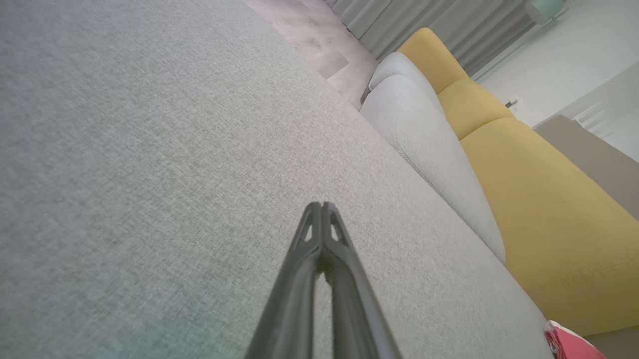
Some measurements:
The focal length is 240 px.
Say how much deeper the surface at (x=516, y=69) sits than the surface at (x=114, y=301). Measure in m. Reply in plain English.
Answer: Taking the surface at (x=114, y=301) as the reference, the surface at (x=516, y=69) is farther away by 2.22 meters.
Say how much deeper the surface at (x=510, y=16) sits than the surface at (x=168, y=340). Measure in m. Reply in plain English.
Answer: Taking the surface at (x=168, y=340) as the reference, the surface at (x=510, y=16) is farther away by 2.60 meters.
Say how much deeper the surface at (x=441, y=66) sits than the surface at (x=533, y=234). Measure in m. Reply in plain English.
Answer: Taking the surface at (x=533, y=234) as the reference, the surface at (x=441, y=66) is farther away by 1.63 meters.
